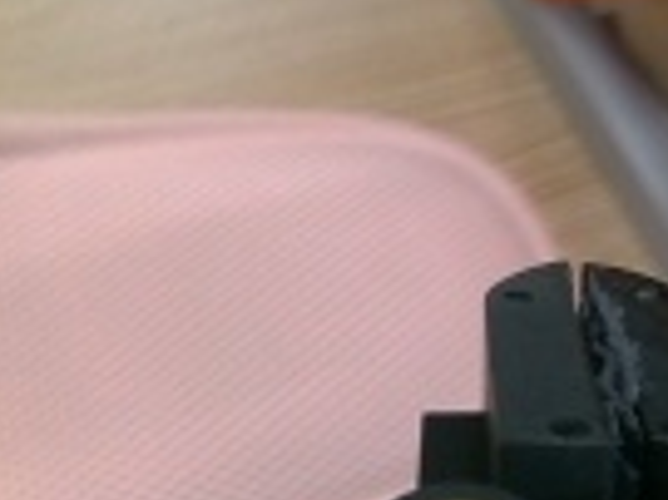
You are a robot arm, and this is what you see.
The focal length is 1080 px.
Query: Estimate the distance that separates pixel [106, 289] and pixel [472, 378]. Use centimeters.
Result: ~6 cm
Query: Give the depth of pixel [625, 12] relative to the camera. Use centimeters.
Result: ~24 cm
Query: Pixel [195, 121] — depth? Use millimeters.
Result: ~198 mm
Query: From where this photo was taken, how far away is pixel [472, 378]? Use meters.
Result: ~0.18 m
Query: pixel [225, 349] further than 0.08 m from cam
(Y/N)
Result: Y
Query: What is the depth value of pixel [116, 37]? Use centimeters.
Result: ~24 cm
